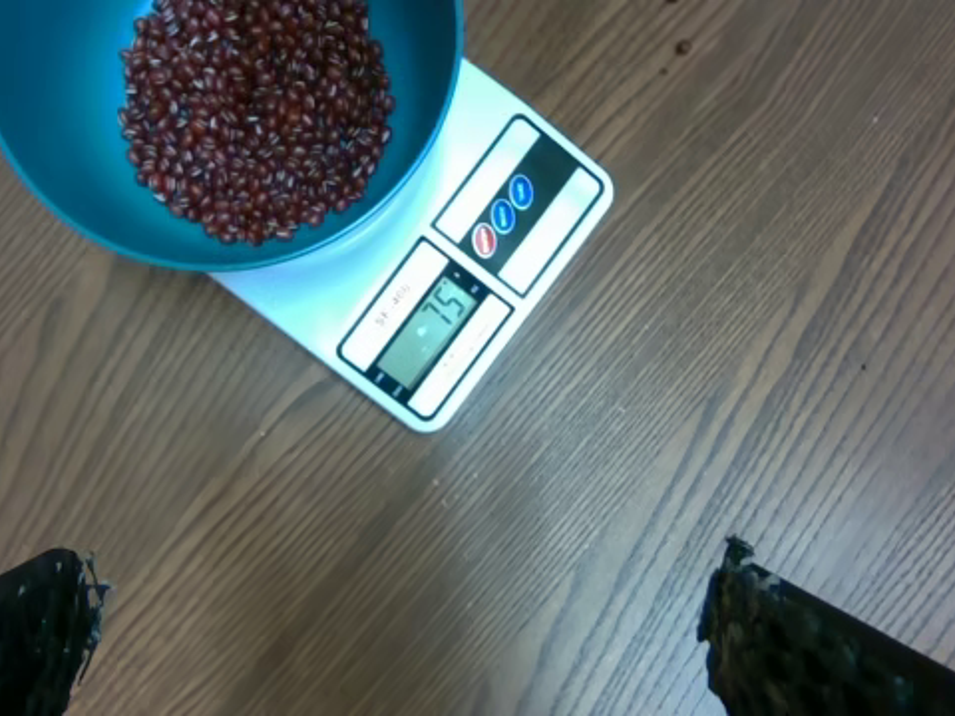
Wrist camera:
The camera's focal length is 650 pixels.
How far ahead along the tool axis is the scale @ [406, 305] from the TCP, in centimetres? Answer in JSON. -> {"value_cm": 20.8}
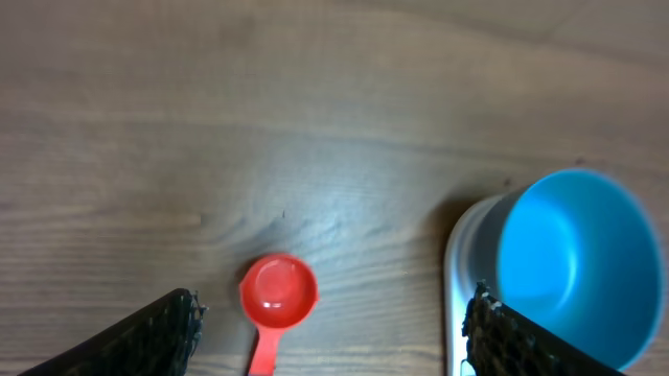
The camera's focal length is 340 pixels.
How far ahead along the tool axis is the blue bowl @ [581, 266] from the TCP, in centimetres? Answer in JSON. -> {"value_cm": 20.3}
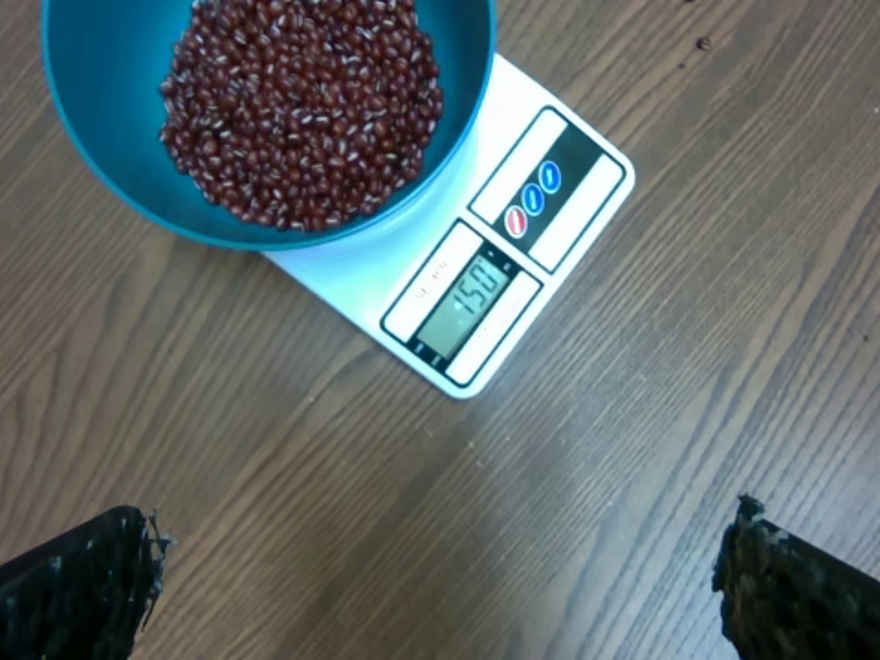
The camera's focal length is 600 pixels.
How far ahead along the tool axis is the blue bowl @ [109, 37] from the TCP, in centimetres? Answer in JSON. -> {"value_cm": 20.3}
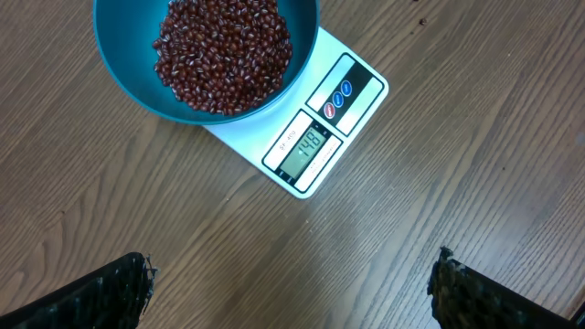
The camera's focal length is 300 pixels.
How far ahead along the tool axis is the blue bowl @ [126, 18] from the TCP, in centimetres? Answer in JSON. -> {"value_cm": 20.3}
